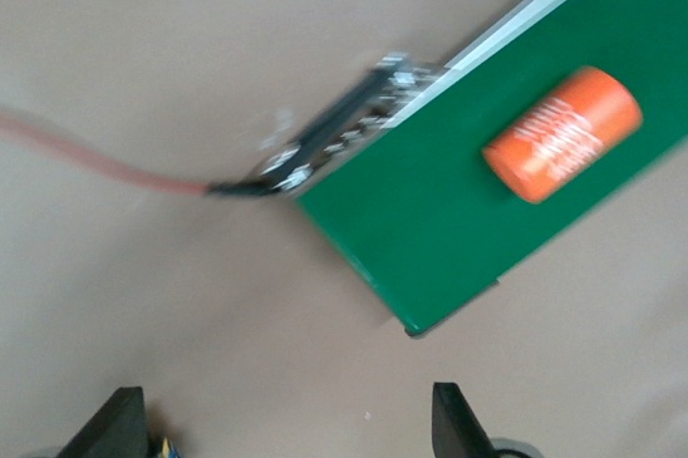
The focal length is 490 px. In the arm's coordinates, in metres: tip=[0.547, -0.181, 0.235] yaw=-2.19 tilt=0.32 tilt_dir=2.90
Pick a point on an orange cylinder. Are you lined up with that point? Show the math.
Orange cylinder: pixel (590, 112)
Going straight down, the gripper lands at: (271, 177)
Error right in the image ≈ 0.208 m
Error up in the image ≈ 0.058 m
Image right, in the arm's axes = (cos(yaw), sin(yaw)) = (cos(-2.19), sin(-2.19)) = (-0.580, -0.814)
Image up, in the arm's axes = (-sin(yaw), cos(yaw)) = (0.814, -0.580)
Move = error right × image right + error up × image up = 0.208 × (-0.580, -0.814) + 0.058 × (0.814, -0.580) = (-0.073, -0.203) m
New position = tip + move = (0.547, -0.181) + (-0.073, -0.203) = (0.474, -0.384) m
Distance to move = √((-0.073)² + (-0.203)²) = 0.216 m
Lined up (within 0.02 m)? 0.216 ≥ 0.02, so no
